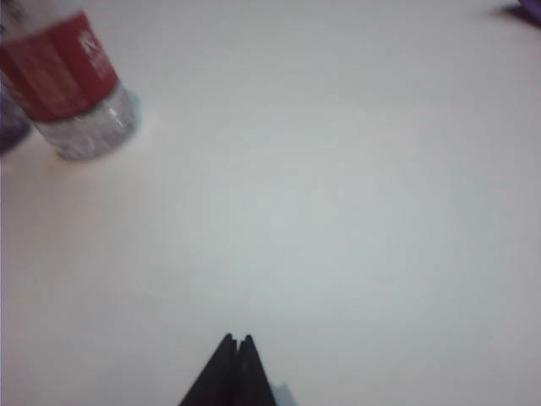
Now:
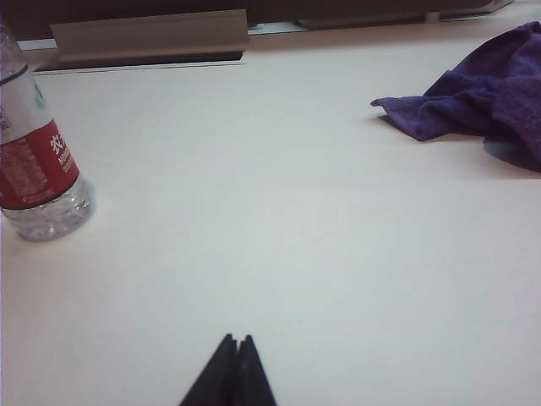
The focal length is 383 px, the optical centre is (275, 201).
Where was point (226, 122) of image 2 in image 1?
[293, 20]
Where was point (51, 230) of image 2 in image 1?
[91, 149]
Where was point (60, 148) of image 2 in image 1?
[94, 49]
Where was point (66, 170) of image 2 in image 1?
[101, 77]
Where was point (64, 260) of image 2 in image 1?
[104, 185]
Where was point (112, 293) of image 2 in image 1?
[154, 229]
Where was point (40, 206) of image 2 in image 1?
[76, 120]
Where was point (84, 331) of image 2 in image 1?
[123, 272]
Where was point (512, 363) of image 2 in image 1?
out of view
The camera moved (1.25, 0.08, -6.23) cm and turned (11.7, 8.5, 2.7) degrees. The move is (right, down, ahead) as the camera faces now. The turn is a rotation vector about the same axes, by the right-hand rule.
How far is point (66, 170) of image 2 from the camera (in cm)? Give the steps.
Same point in image 1: (101, 77)
Lens distortion: small
With the camera's turn undone = (101, 77) rotated by (-11.7, -8.5, -2.7) degrees = (32, 162)
Parallax in x = 32 - 66 = -34 px
Pixels from centre = 32 - 275 = -243 px
Depth = (focal length * move right - pixels from centre * move ahead) / parallax = (383 * 1.25 - (-243) * (-6.23)) / (-34) = (478.75 - 1513.89) / (-34) = -1035.14 / (-34) = 30.4 cm
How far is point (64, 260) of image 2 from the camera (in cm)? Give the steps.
Same point in image 1: (104, 185)
Lens distortion: small
With the camera's turn undone = (104, 185) rotated by (-11.7, -8.5, -2.7) degrees = (28, 276)
Parallax in x = 28 - 64 = -36 px
Pixels from centre = 28 - 275 = -247 px
Depth = (focal length * move right - pixels from centre * move ahead) / parallax = (383 * 1.25 - (-247) * (-6.23)) / (-36) = (478.75 - 1538.81) / (-36) = -1060.06 / (-36) = 29.4 cm
